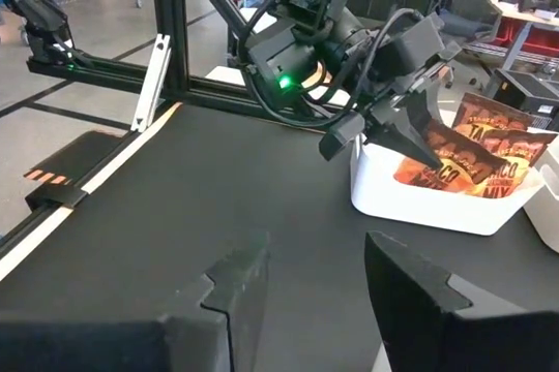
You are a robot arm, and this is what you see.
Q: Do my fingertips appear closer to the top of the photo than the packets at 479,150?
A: no
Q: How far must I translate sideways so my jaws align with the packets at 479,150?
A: 19 cm to the right
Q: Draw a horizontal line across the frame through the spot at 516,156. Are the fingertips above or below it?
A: below
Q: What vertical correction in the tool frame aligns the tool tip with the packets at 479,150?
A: 3 cm down
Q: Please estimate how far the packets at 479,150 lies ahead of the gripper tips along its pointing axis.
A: ~24 cm
